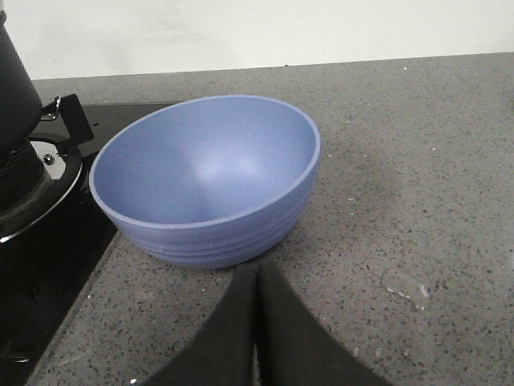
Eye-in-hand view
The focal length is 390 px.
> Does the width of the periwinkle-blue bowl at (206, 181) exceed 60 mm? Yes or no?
yes
